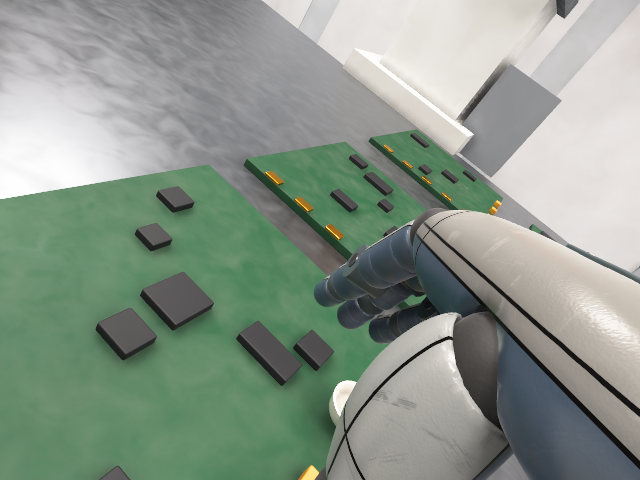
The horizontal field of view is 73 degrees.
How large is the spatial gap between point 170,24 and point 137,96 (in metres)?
0.508

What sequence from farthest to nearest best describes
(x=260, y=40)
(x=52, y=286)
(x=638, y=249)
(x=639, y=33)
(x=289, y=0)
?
(x=289, y=0), (x=638, y=249), (x=639, y=33), (x=260, y=40), (x=52, y=286)

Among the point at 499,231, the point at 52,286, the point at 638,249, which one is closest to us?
the point at 499,231

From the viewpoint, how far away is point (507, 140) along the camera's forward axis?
1.848 meters

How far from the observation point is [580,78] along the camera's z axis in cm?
258.2

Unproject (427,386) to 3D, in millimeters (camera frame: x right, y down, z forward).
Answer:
(19, 26, 78)

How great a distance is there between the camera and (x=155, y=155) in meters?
0.702

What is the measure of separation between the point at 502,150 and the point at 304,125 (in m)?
1.089

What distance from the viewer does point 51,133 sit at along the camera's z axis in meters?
0.608

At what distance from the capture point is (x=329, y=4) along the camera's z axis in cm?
318.2

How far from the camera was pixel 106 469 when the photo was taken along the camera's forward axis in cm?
33.2

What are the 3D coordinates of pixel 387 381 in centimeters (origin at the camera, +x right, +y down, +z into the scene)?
(1.3, 2.7, 8.3)

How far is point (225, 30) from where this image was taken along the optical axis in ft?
4.694

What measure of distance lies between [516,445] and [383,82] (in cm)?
198.0

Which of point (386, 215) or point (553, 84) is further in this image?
point (553, 84)

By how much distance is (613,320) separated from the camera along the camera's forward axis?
6.2 cm

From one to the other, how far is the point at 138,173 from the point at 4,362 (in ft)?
1.169

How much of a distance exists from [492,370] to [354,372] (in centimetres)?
49.8

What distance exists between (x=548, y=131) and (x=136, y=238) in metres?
2.849

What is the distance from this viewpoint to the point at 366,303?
19.7cm

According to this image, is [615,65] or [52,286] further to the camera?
[615,65]

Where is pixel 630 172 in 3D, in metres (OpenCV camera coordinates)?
(1.856, -0.403, 2.587)

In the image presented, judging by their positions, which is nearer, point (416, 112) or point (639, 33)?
point (416, 112)
